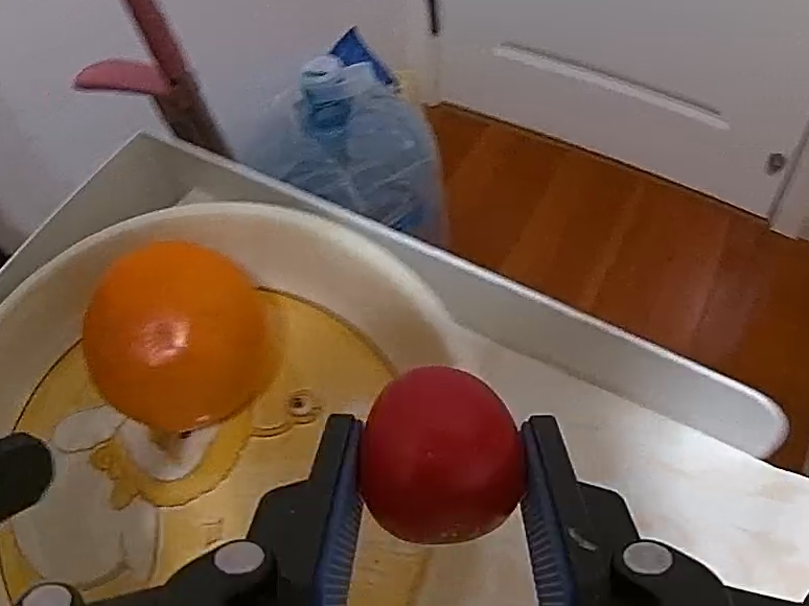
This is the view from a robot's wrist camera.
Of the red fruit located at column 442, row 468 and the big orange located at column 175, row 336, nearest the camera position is the red fruit.
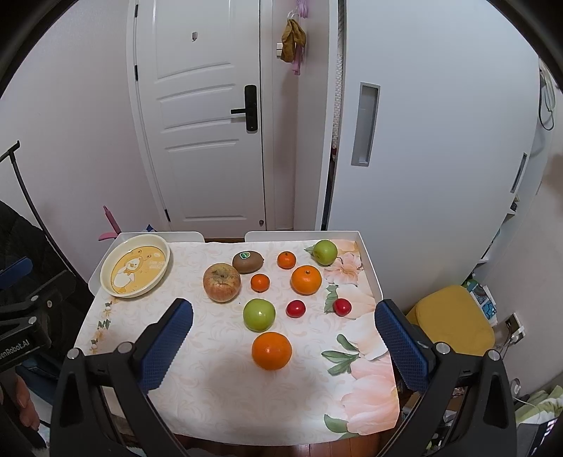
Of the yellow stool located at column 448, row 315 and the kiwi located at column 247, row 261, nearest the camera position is the kiwi.
